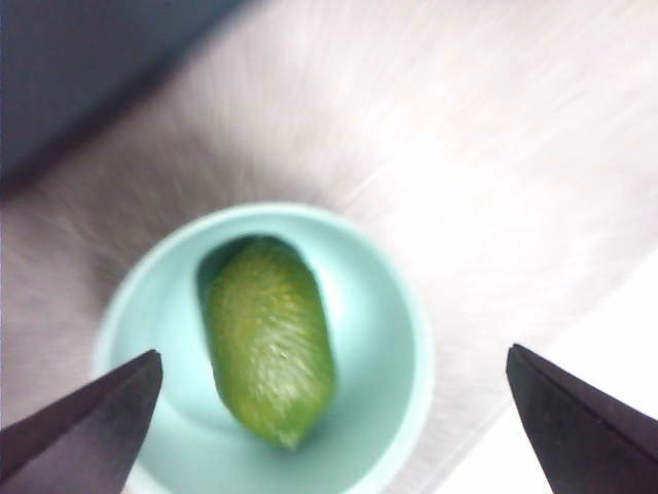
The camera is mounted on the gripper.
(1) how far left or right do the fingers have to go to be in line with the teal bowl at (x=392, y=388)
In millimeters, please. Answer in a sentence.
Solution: The TCP must translate sideways to align with the teal bowl at (x=392, y=388), by 22 mm to the right.
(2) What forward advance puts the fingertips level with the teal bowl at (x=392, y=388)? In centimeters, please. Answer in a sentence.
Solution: To be level with the teal bowl at (x=392, y=388), the gripper must still advance 5.7 cm.
